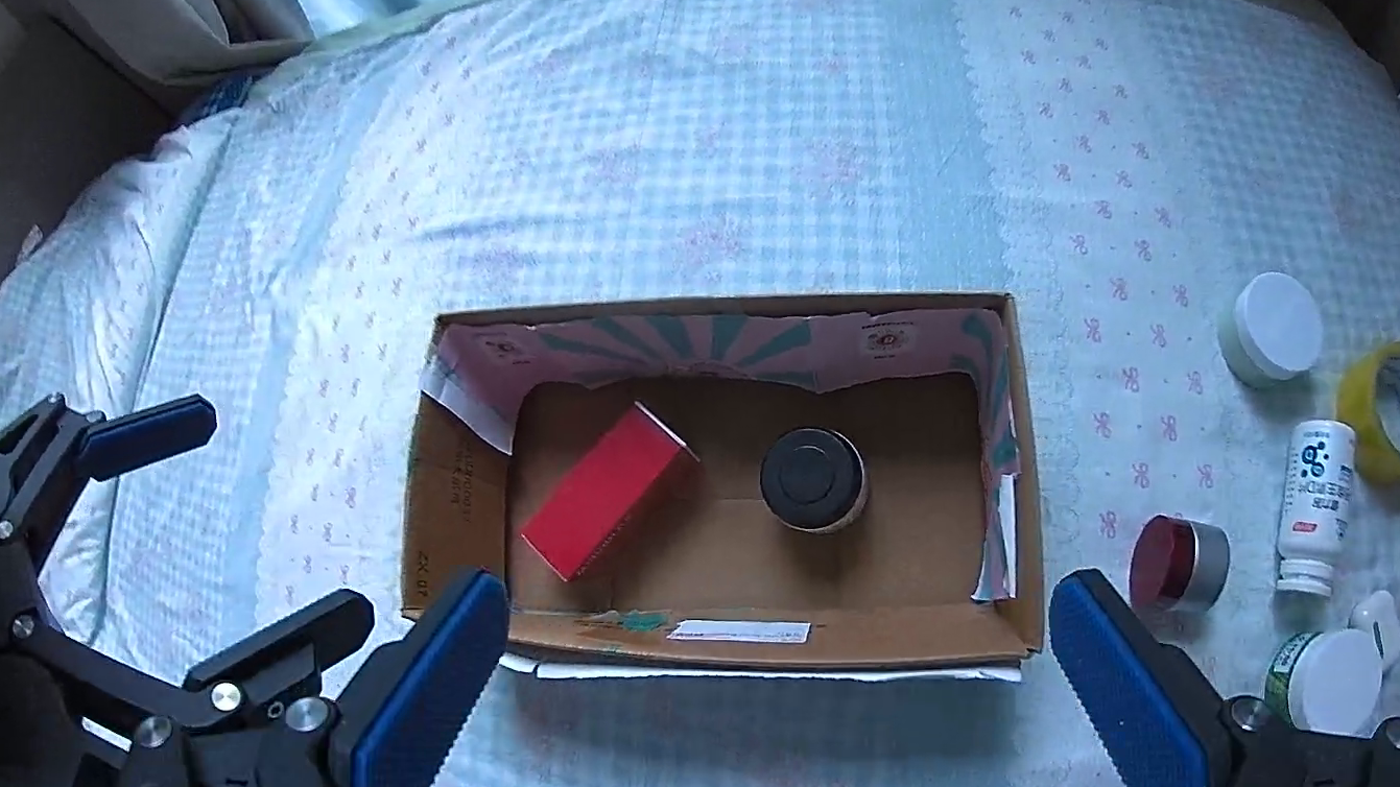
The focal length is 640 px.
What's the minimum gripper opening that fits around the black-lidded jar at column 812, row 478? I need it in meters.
Close to 0.055 meters.
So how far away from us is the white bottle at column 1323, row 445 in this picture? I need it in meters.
The camera is 0.285 meters from the white bottle at column 1323, row 445.
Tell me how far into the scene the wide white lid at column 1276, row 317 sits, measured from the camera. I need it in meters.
It's 0.314 meters away.
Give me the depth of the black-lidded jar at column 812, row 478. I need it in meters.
The depth is 0.327 meters.
